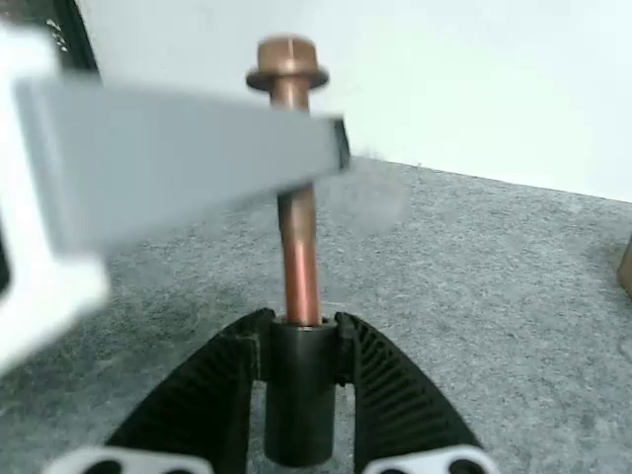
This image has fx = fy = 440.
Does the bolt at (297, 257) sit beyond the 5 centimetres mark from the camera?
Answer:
Yes
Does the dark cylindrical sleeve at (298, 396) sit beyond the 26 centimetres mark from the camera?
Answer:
No
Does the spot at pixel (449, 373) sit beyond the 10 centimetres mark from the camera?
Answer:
Yes
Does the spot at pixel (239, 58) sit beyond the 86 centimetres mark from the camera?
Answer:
No
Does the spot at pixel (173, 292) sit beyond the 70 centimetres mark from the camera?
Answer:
No
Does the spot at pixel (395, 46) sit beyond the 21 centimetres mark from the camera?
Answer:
Yes
